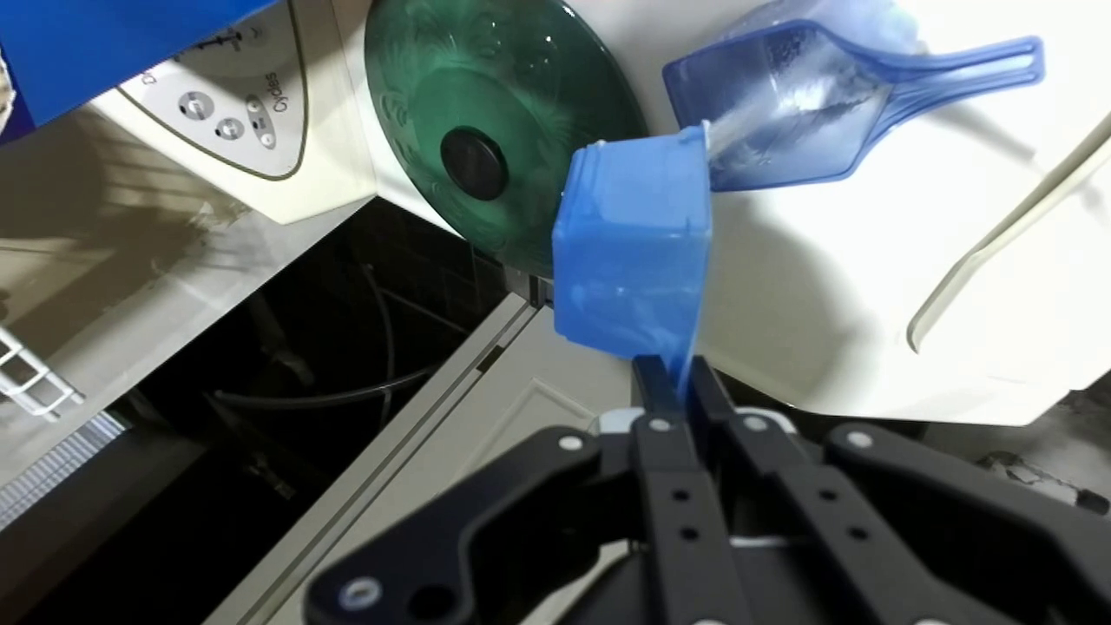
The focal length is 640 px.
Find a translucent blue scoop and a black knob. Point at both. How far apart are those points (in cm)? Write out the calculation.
Translucent blue scoop: pixel (634, 234), depth ≈ 15.6 cm
Black knob: pixel (475, 162), depth ≈ 42.6 cm
Difference in the image plane ≈ 11.2 cm
Depth difference = 42.6 - 15.6 = 27.0 cm
Distance = √(difference in the image plane² + depth difference²) = √(11.2² + 27.0²) = 29.2 cm
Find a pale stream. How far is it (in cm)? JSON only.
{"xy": [738, 122], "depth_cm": 26.6}
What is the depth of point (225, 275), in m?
0.862
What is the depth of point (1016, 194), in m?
0.310
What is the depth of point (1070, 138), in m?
0.281
